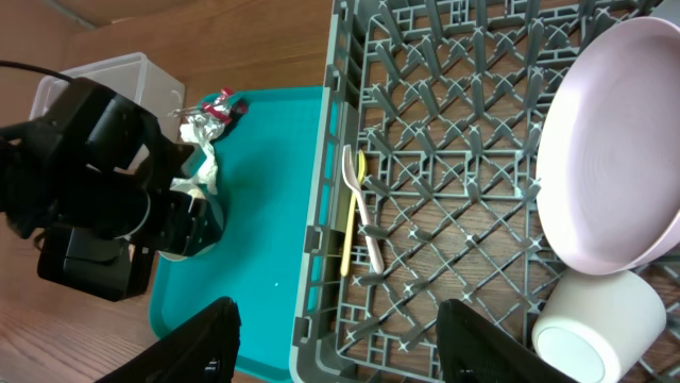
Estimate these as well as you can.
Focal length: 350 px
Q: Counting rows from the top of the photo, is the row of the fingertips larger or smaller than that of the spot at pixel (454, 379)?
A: The row number is smaller for the fingertips.
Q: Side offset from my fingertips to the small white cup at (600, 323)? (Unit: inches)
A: 7.4in right to line up with the small white cup at (600, 323).
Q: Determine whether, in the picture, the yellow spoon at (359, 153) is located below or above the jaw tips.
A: The yellow spoon at (359, 153) appears above the jaw tips in the picture.
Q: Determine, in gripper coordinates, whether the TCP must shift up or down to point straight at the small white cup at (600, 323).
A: In the end effector's frame, the vertical direction toward the small white cup at (600, 323) is down.
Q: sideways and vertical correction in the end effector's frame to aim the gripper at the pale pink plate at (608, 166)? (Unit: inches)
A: In gripper coordinates, pointing the fingers straight at the pale pink plate at (608, 166) calls for a shift of 9.1in right and 1.3in down.
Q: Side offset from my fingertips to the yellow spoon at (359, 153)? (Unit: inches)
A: 1.0in right to line up with the yellow spoon at (359, 153).
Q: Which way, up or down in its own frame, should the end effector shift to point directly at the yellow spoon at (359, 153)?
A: To aim directly at the yellow spoon at (359, 153), the end effector must shift, in its own frame, down.
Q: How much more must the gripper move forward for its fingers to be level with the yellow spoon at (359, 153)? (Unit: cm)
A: 35.1cm forward.
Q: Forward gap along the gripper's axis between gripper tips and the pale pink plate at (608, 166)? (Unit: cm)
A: Roughly 20.6cm.
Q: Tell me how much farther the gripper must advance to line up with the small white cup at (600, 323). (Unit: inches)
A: That'd be 4.4in.
